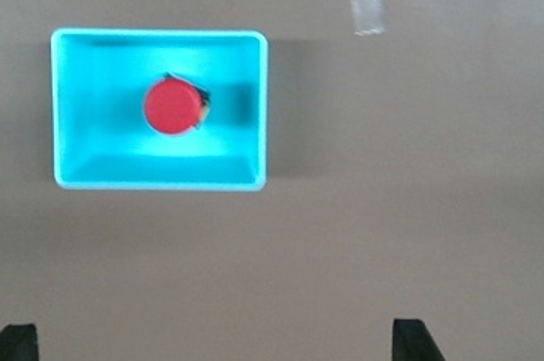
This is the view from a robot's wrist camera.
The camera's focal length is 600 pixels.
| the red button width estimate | 1.5 inches |
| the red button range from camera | 15.6 inches |
